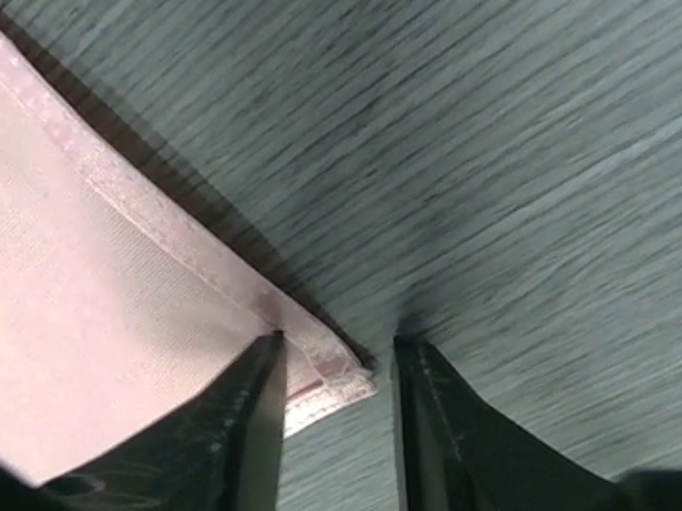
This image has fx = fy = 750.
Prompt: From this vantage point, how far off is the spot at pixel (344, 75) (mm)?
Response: 118 mm

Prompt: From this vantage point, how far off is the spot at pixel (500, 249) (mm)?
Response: 133 mm

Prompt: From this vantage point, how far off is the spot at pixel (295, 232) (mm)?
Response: 136 mm

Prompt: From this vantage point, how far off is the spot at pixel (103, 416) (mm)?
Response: 173 mm

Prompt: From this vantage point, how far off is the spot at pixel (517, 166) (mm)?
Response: 124 mm

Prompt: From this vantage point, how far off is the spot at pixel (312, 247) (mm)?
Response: 138 mm

